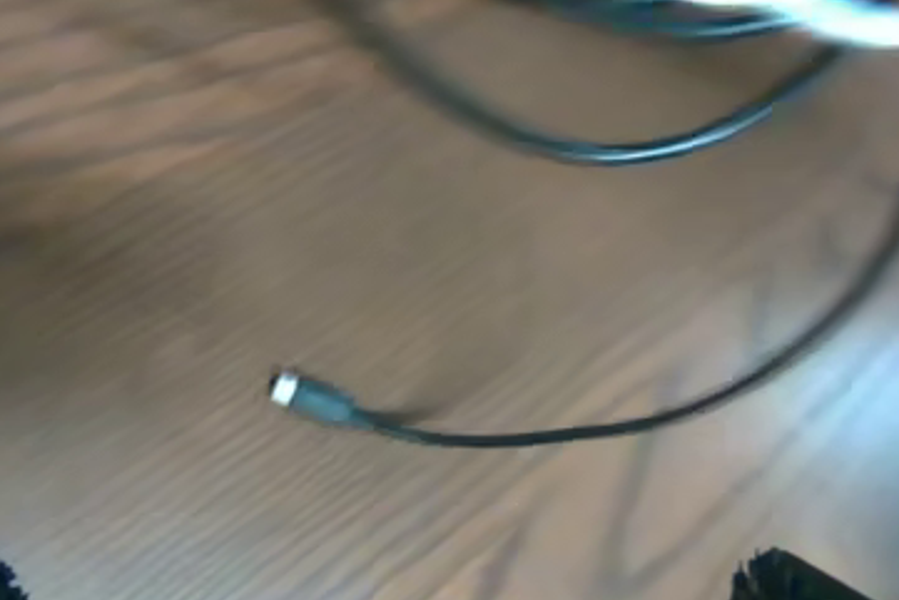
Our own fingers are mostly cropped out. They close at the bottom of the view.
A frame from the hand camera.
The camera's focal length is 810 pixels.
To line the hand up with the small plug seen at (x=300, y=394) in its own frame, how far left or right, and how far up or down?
27 mm to the left and 78 mm down
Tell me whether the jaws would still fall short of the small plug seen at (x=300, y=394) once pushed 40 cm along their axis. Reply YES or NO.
NO
